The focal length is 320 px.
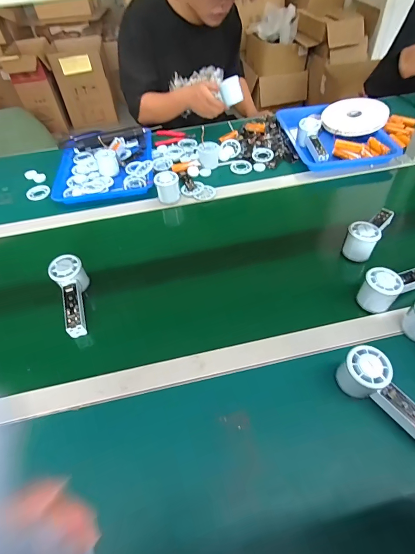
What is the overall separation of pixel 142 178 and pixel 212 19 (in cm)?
51.4

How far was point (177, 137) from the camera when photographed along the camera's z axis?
38.82 inches

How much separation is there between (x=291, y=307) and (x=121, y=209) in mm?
471

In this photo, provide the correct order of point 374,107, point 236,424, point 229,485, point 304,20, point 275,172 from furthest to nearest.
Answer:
1. point 304,20
2. point 374,107
3. point 275,172
4. point 236,424
5. point 229,485

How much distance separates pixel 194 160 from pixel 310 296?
20.45 inches

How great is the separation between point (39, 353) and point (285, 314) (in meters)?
0.840

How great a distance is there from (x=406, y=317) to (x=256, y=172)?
51.9 cm

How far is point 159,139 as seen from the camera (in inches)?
38.53

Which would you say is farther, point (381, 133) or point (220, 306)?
point (381, 133)

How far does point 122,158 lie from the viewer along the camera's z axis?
0.927 meters

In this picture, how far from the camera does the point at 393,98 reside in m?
1.102

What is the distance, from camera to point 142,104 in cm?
103.5

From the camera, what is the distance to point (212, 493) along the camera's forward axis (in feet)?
1.266

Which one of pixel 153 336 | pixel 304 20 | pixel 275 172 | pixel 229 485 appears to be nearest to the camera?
pixel 229 485

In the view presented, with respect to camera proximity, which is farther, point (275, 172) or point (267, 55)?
point (267, 55)

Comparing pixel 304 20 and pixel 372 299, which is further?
pixel 304 20

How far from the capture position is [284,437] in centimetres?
43.4

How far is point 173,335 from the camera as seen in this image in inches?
23.73

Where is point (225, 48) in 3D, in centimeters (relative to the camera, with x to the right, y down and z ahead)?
(6.1, -79.0, 109.6)

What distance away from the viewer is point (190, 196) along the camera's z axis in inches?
31.34

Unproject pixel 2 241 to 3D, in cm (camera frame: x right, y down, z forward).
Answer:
(-61.2, -10.5, 95.9)

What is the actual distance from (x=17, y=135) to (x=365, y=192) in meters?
2.435

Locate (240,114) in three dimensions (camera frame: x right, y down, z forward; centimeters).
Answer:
(13.2, -64.4, 125.7)
